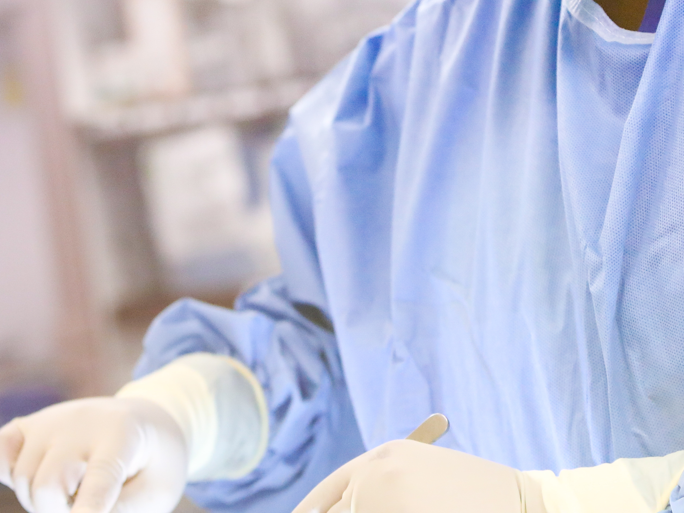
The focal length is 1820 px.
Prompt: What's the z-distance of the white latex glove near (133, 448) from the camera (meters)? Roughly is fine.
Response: 0.98

